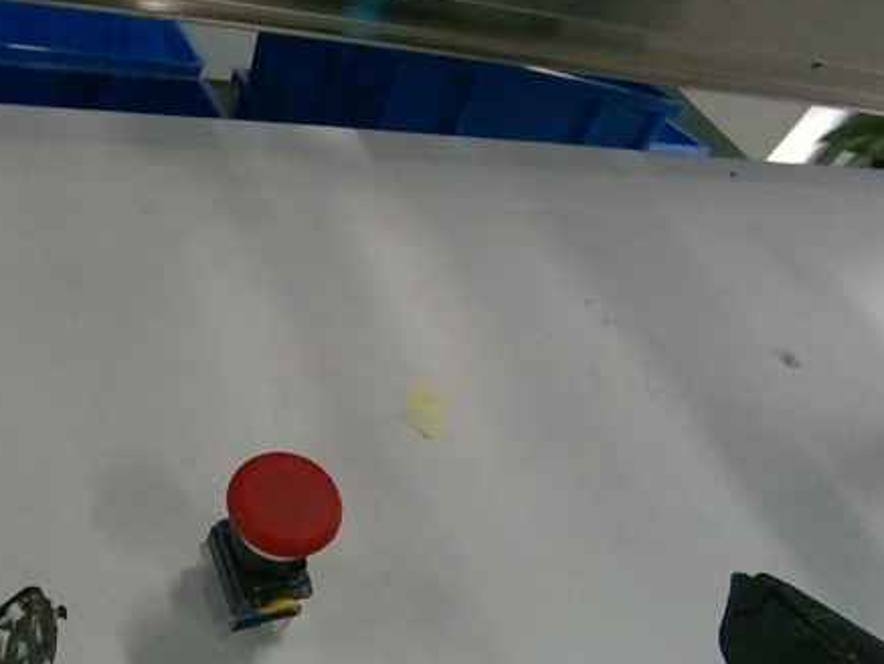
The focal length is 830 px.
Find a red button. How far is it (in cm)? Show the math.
Location: (284, 501)
Opposite edges: (227, 505), (340, 505)
Apparent span = 340 - 227 = 113 px
True span ≈ 3.7 cm
Depth = focal length · true span / apparent span = 830 · 3.7 / 113 = 27.2 cm
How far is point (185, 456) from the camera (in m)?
0.35
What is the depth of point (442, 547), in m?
0.37
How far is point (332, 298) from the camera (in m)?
0.45
